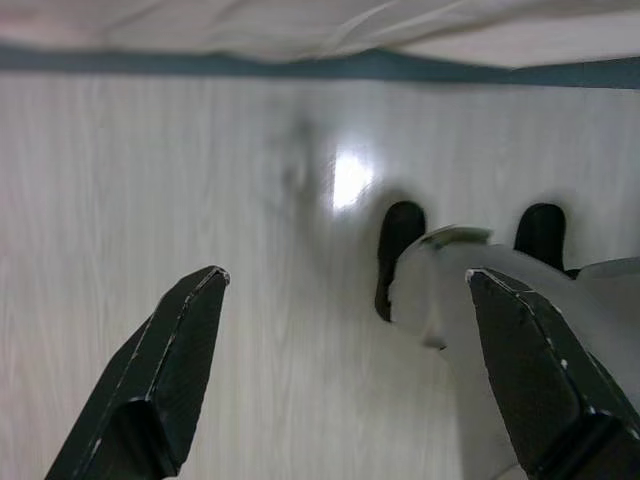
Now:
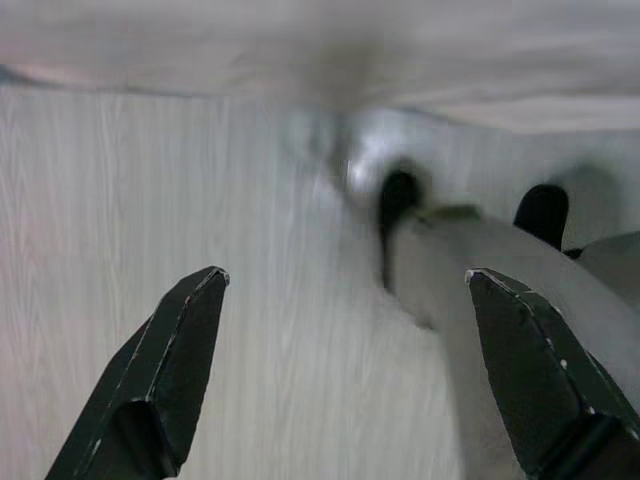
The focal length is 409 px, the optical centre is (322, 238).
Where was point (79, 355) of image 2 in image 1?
[58, 355]
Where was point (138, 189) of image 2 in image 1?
[116, 172]
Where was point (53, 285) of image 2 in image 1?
[27, 281]
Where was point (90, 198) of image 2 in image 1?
[65, 185]
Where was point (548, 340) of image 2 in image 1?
on the gripper
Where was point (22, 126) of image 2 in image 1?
out of view
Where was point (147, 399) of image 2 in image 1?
on the gripper
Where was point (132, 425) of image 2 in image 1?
on the gripper
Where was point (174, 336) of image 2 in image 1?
on the gripper
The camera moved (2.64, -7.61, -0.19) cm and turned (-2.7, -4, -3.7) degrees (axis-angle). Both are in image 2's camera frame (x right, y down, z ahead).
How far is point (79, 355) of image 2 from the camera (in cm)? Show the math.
Same point in image 1: (58, 355)
Lens distortion: small
With the camera's turn undone = (58, 355) rotated by (2.7, 4, 3.7) degrees = (93, 315)
Parallax in y = 315 - 355 = -40 px
Pixels from centre = 315 - 238 = 77 px
Depth = (focal length * move down - pixels from centre * move ahead) / parallax = (409 * (-7.61) - 77 * (-0.19)) / (-40) = (-3112.49 - (-14.63)) / (-40) = -3097.86 / (-40) = 77.4 cm
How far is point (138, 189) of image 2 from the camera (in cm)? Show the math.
Same point in image 1: (116, 172)
Lens distortion: small
With the camera's turn undone = (116, 172) rotated by (2.7, 4, 3.7) degrees = (154, 142)
Parallax in y = 142 - 189 = -47 px
Pixels from centre = 142 - 238 = -96 px
Depth = (focal length * move down - pixels from centre * move ahead) / parallax = (409 * (-7.61) - (-96) * (-0.19)) / (-47) = (-3112.49 - 18.24) / (-47) = -3130.73 / (-47) = 66.6 cm
